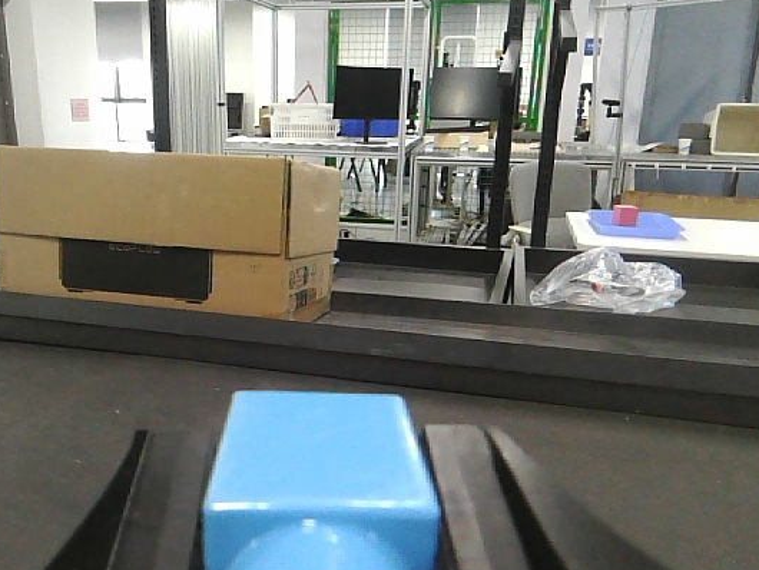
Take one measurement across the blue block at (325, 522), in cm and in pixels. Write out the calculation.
True size ~ 2.8 cm
Opposite edges: (202, 522), (440, 522)
Apparent size = 440 - 202 = 238 px
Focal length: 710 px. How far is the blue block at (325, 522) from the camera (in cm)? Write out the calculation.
Depth = focal length * true size / apparent size = 710 * 2.8 / 238 = 8.4 cm
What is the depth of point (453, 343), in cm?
89.4
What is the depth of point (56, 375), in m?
0.961
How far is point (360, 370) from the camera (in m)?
0.941
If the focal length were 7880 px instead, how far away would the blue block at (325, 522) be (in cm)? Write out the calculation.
Depth = focal length * true size / apparent size = 7880 * 2.8 / 238 = 92.7 cm
